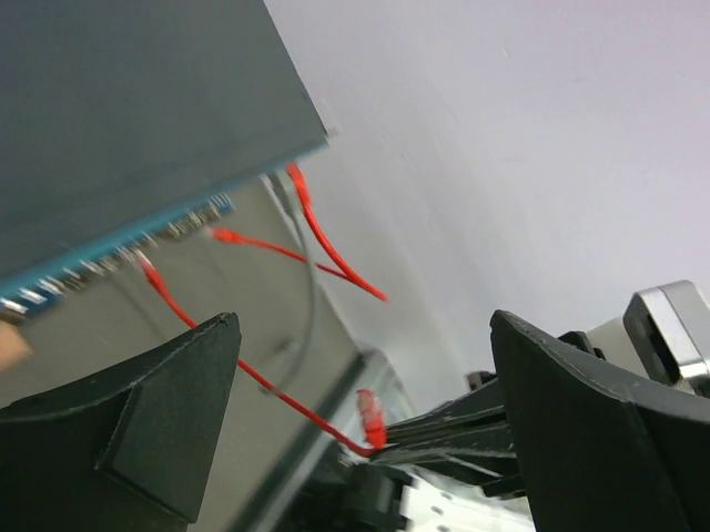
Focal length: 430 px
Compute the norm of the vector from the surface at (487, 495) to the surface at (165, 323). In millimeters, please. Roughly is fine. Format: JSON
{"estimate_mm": 383}
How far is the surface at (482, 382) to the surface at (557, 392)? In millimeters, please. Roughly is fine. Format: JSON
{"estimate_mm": 189}
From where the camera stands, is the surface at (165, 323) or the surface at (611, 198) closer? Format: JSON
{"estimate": "surface at (165, 323)"}
